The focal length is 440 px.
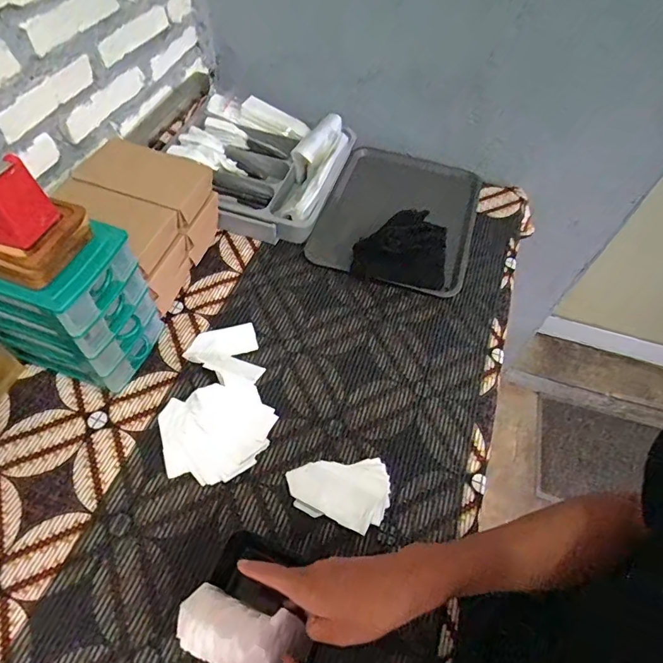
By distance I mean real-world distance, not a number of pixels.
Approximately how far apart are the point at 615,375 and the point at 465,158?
3.586 feet

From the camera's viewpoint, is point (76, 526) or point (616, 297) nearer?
point (76, 526)

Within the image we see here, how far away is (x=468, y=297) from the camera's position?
791mm

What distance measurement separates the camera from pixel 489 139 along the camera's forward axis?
1.042 meters

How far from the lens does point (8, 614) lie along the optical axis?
1.641 ft

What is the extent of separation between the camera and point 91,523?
0.554 metres

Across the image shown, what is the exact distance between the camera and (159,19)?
0.839 m

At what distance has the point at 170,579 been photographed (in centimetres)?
52.4

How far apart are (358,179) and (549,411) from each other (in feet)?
3.926

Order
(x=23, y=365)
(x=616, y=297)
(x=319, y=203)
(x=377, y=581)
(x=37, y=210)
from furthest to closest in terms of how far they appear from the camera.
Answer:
(x=616, y=297) → (x=319, y=203) → (x=23, y=365) → (x=37, y=210) → (x=377, y=581)

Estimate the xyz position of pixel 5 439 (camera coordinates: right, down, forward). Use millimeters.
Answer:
(-444, 147, 607)

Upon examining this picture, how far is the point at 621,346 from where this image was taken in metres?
1.723

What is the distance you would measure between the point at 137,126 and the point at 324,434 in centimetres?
70.7

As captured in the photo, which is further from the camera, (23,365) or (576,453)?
(576,453)

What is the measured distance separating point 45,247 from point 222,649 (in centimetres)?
44.1

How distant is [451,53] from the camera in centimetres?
90.3

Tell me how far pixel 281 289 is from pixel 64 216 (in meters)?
0.353

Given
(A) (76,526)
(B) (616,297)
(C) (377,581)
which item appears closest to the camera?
(C) (377,581)

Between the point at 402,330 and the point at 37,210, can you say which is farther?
the point at 402,330

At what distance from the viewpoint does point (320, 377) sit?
2.239 ft

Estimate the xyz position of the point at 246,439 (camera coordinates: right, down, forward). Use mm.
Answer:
(-114, 146, 598)

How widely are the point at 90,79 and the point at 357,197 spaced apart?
568 millimetres

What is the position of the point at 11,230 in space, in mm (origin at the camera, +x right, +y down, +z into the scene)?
(-331, -105, 459)
